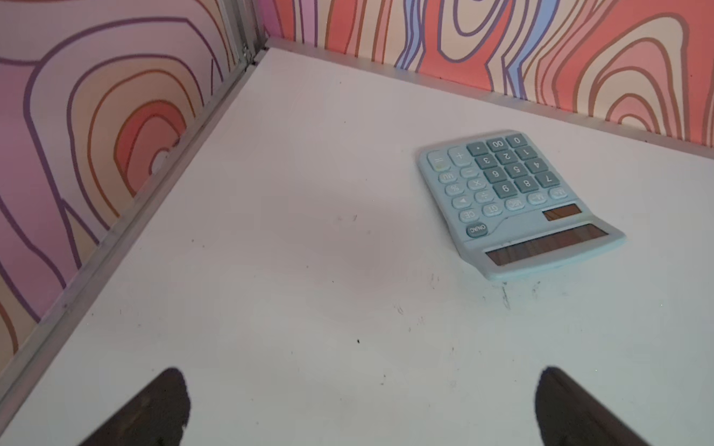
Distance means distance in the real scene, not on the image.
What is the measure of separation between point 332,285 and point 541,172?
213 millimetres

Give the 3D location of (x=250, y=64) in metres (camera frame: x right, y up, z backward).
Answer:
(-0.135, 0.188, -0.442)

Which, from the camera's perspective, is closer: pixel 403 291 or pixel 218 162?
pixel 403 291

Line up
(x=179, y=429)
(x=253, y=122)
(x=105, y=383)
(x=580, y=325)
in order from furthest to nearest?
(x=253, y=122)
(x=580, y=325)
(x=105, y=383)
(x=179, y=429)

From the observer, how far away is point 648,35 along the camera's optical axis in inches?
13.16

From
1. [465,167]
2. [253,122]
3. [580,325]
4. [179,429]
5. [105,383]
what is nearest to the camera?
[179,429]

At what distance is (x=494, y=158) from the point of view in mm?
335

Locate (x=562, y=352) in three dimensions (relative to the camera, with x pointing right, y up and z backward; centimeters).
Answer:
(15.4, -8.9, -28.0)

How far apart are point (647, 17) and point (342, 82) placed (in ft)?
1.00

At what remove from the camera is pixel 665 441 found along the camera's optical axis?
0.838 ft

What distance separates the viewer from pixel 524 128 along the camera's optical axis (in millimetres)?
381

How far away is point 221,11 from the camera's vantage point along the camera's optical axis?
0.42 m

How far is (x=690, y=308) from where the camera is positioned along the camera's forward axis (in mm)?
297

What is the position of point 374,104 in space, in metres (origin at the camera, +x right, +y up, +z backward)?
(0.020, 0.124, -0.390)

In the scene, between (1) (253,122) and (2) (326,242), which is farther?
(1) (253,122)

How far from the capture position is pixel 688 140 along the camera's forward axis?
403 mm

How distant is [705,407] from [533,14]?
0.34 metres

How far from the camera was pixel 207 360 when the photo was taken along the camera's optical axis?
271 mm

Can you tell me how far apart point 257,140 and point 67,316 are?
0.22m

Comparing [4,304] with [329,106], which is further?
[329,106]

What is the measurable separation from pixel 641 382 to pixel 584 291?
0.215 ft

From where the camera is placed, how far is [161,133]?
39.2 centimetres

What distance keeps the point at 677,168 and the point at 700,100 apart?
0.248 ft
